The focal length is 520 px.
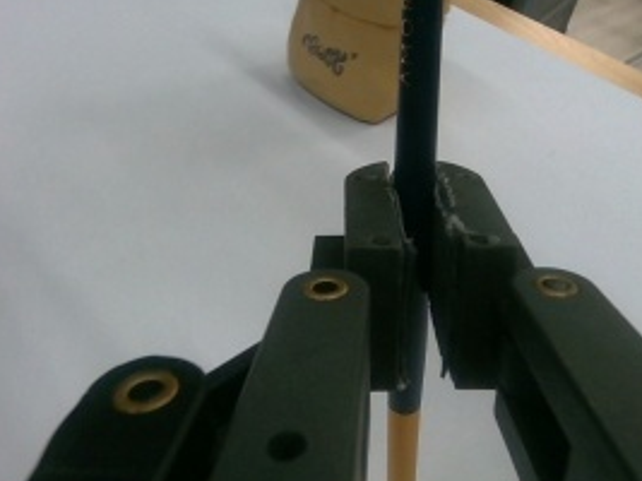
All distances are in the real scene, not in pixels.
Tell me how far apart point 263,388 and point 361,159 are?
8.60 inches

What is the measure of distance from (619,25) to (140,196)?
2.784 meters

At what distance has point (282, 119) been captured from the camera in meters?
0.285

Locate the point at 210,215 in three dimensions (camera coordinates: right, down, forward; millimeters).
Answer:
(-47, -11, 230)

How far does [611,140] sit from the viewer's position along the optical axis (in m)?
0.305

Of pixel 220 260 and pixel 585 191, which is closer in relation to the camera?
pixel 220 260

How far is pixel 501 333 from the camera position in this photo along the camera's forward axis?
0.080 metres

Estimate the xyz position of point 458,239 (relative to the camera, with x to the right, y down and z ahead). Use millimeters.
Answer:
(21, 0, 79)

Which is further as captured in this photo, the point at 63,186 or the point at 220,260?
the point at 63,186

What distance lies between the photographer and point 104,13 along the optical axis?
34.8 cm

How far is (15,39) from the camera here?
315 millimetres

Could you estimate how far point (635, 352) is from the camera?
0.059 metres

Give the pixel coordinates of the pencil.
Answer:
(417, 80)

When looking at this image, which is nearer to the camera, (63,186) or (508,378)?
(508,378)

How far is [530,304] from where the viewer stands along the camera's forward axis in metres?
0.069

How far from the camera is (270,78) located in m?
0.313

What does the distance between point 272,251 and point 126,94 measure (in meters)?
0.135

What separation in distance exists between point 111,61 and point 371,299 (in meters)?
0.284
